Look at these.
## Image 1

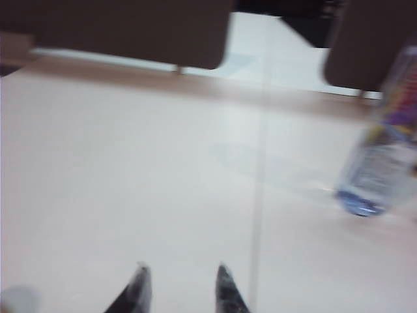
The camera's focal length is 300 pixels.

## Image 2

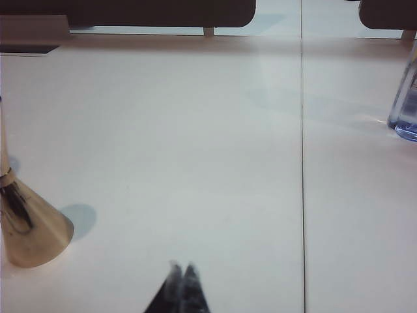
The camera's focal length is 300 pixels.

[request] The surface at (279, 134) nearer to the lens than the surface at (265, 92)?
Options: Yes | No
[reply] Yes
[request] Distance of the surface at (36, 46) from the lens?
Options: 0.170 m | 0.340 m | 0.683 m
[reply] 0.683 m
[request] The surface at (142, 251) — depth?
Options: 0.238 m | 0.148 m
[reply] 0.238 m
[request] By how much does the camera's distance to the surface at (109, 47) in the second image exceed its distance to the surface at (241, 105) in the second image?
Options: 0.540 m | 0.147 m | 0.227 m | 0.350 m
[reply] 0.227 m
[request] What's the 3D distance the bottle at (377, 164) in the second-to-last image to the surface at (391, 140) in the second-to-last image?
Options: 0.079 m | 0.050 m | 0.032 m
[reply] 0.032 m
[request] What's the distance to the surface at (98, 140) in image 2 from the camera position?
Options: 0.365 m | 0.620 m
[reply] 0.365 m
